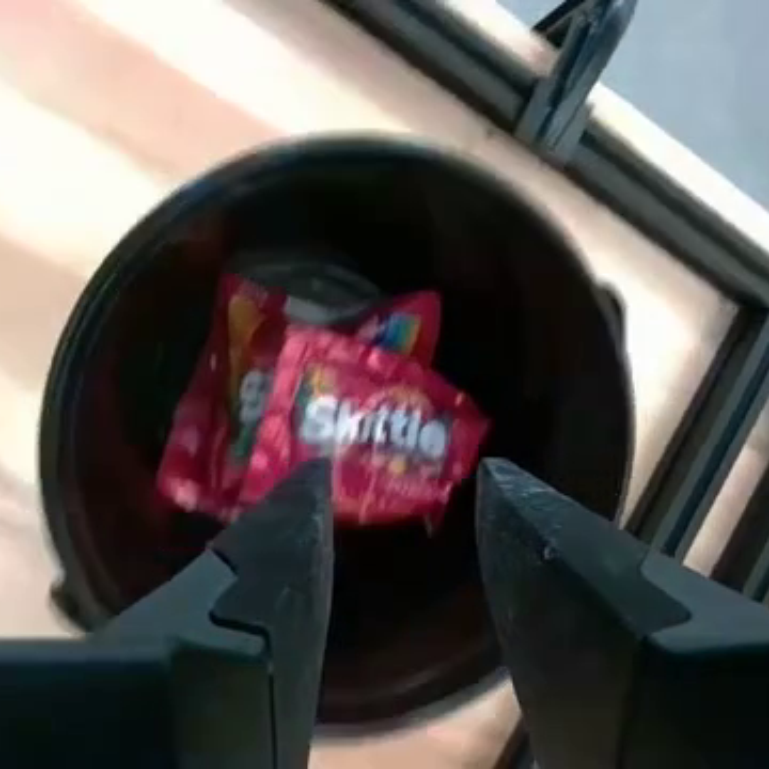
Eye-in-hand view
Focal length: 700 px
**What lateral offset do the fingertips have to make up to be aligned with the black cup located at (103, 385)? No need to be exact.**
Left 7 cm

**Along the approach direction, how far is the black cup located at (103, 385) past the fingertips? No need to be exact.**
About 7 cm

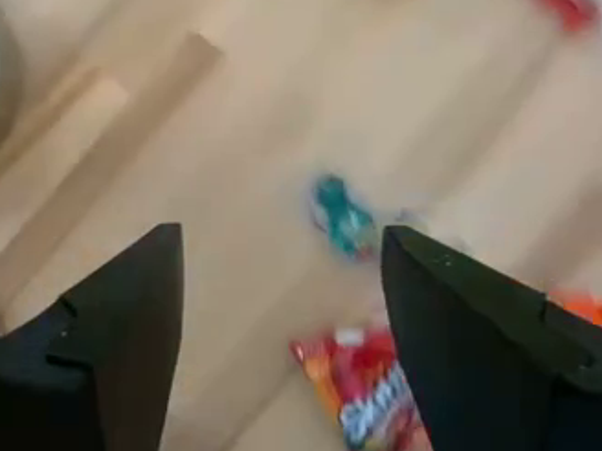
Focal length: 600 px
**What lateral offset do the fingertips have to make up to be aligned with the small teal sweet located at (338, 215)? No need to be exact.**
Right 5 cm

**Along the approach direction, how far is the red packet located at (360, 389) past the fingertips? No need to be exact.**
About 14 cm

